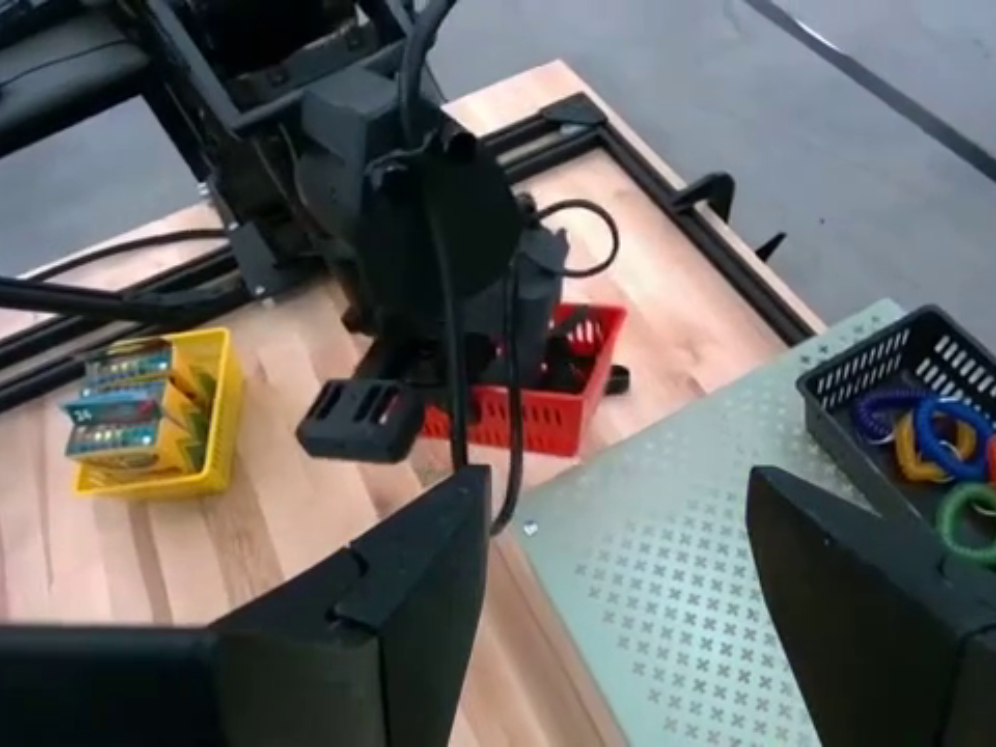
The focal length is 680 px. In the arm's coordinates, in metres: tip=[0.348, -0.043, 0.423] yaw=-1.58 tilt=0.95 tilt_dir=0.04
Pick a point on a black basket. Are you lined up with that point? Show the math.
Black basket: at (918, 353)
Spot straight below the gripper: (617, 726)
Offset right in the image ≈ 0.206 m
Offset up in the image ≈ 0.213 m
Image right, in the arm's axes = (cos(yaw), sin(yaw)) = (cos(-1.58), sin(-1.58)) = (-0.009, -1.000)
Image up, in the arm's axes = (-sin(yaw), cos(yaw)) = (1.000, -0.009)
Move = offset right · image right + offset up · image up = 0.206 · (-0.009, -1.000) + 0.213 · (1.000, -0.009) = (0.211, -0.208) m
New position = tip + move = (0.348, -0.043) + (0.211, -0.208) = (0.559, -0.251) m
Distance to move = √(0.211² + (-0.208)²) = 0.296 m
Lined up (within 0.02 m)? 0.296 ≥ 0.02, so no
